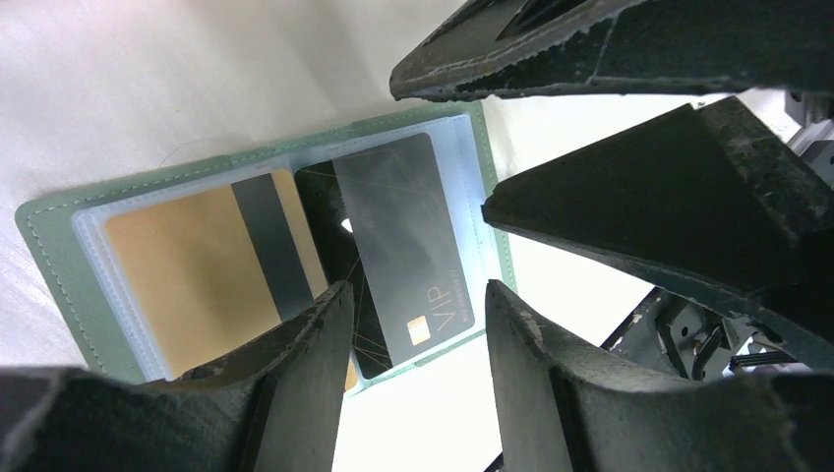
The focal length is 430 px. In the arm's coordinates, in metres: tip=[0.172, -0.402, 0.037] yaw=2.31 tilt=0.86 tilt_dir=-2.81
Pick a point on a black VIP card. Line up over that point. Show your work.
Black VIP card: at (372, 192)
Going straight down, the gripper lands at: (392, 277)
Offset right in the picture ≈ -0.009 m
Offset up in the picture ≈ 0.035 m
Picture right, in the arm's axes = (cos(yaw), sin(yaw)) = (cos(2.31), sin(2.31)) = (-0.674, 0.739)
Picture up, in the arm's axes = (-sin(yaw), cos(yaw)) = (-0.739, -0.674)
Move = offset right × picture right + offset up × picture up = -0.009 × (-0.674, 0.739) + 0.035 × (-0.739, -0.674) = (-0.020, -0.030) m
New position = tip + move = (0.172, -0.402) + (-0.020, -0.030) = (0.152, -0.432) m
Distance to move = √((-0.020)² + (-0.030)²) = 0.036 m
Lined up already (within 0.02 m)? 0.036 ≥ 0.02, so no
